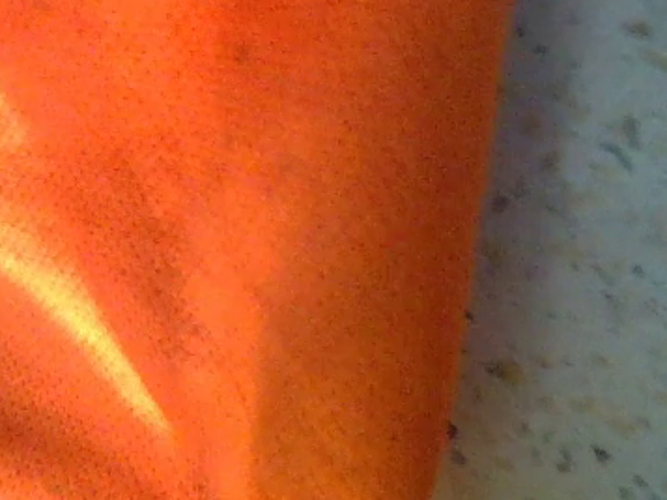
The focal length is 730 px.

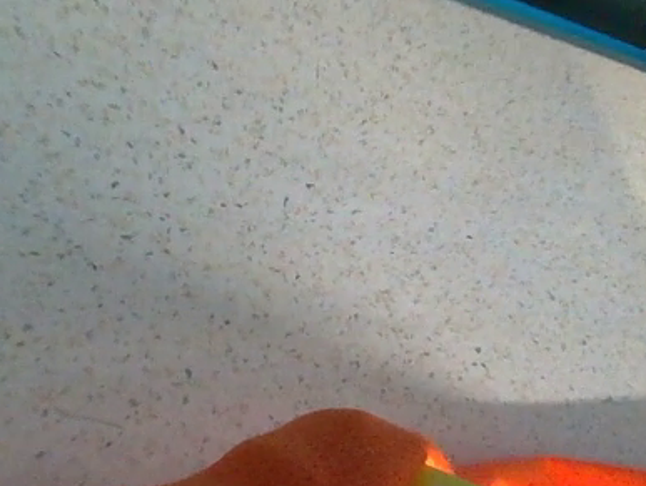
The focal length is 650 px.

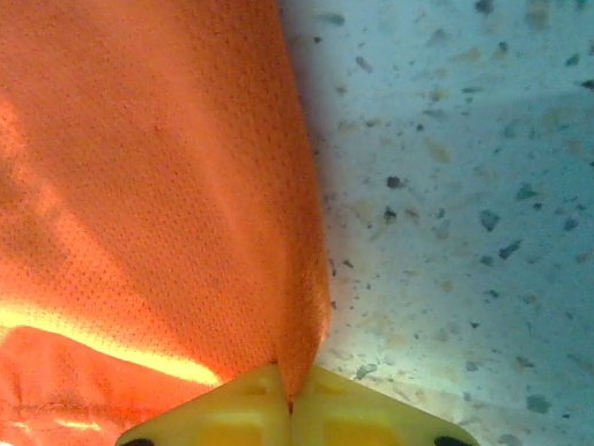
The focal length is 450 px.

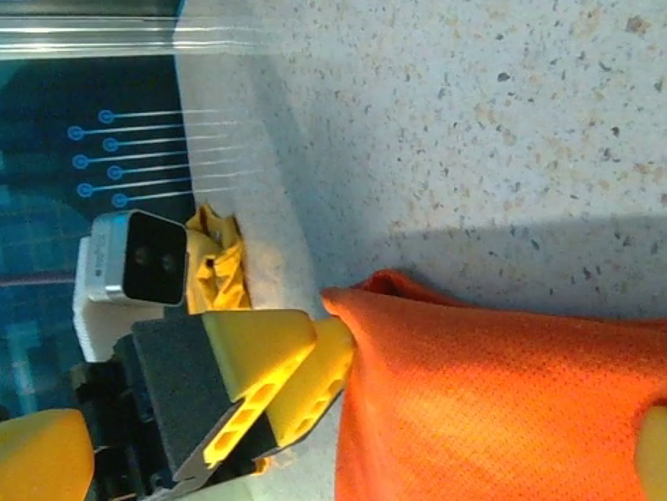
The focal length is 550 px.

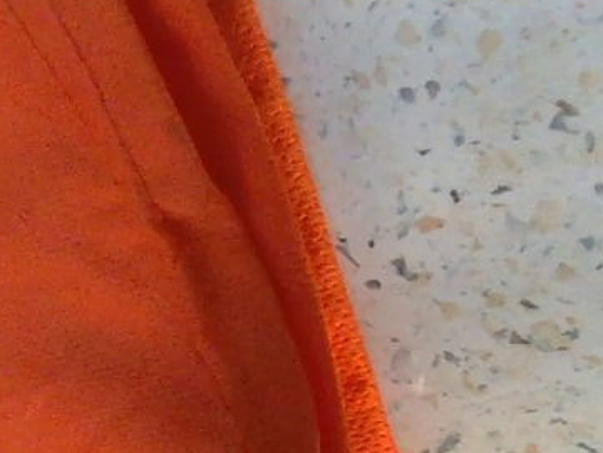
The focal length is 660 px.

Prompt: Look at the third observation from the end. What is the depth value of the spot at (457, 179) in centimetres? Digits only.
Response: 6.4

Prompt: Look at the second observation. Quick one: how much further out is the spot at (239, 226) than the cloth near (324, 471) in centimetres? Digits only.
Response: 24.1

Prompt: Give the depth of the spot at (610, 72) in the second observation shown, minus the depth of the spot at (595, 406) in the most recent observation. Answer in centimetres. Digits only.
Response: 45.0

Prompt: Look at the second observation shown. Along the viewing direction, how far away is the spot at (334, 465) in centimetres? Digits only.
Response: 8.3

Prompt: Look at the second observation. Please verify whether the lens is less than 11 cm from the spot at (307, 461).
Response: yep

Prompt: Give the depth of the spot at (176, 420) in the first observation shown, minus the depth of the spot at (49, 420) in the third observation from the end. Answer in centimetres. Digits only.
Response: -2.8

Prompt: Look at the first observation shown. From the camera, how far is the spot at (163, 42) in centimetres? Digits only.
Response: 8.2

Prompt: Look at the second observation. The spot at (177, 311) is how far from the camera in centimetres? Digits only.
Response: 29.2

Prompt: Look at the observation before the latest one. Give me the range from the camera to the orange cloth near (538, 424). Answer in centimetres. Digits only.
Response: 11.5

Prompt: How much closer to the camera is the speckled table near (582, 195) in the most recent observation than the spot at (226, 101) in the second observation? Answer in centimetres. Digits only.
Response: 25.8

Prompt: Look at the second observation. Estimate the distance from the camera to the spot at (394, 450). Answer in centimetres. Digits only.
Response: 8.8

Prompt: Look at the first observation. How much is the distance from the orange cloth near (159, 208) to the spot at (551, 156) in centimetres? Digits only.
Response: 4.5

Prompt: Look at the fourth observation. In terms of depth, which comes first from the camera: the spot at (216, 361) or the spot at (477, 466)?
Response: spot at (477, 466)

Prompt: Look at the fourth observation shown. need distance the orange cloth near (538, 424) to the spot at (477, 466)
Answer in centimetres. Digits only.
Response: 2.6

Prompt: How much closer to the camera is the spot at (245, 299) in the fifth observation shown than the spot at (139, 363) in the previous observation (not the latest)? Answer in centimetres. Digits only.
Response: 12.5

